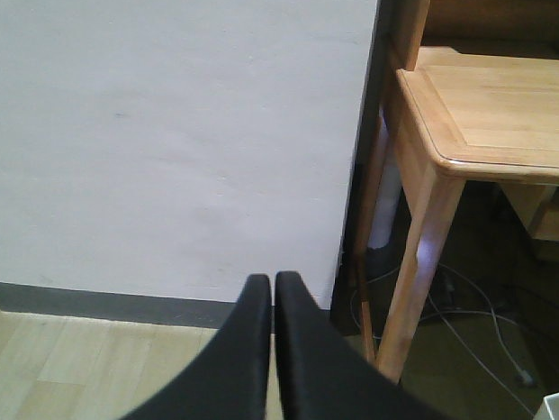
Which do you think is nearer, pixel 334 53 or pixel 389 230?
pixel 334 53

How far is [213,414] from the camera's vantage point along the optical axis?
0.200 feet

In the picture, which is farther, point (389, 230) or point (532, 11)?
point (389, 230)

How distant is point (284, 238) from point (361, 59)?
43.9 centimetres

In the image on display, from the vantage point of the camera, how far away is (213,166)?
91.5 cm

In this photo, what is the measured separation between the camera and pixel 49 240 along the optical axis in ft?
3.547

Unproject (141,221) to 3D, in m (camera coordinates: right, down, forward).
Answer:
(-0.316, 0.026, 1.022)

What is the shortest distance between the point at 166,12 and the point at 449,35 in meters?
0.582

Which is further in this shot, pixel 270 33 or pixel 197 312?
pixel 197 312

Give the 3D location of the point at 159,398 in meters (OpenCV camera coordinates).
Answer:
(-0.017, 0.027, 0.066)

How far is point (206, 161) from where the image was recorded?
910 mm

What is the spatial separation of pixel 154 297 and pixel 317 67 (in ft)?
2.438

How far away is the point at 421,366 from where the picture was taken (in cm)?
118.7

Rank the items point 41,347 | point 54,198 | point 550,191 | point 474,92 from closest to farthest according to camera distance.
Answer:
point 550,191 → point 474,92 → point 54,198 → point 41,347

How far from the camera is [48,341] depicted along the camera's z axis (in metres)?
1.171

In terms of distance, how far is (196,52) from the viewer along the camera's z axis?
2.525 ft

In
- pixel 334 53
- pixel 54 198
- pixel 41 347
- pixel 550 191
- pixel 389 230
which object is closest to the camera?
pixel 550 191

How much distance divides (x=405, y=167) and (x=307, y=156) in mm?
226

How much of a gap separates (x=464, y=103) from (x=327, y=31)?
24.9 cm

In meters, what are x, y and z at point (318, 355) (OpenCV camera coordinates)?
(0.007, 0.025, 0.079)

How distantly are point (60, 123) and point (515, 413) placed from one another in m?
1.208

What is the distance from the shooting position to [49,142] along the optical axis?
2.974ft

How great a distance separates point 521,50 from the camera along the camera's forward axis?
0.876m
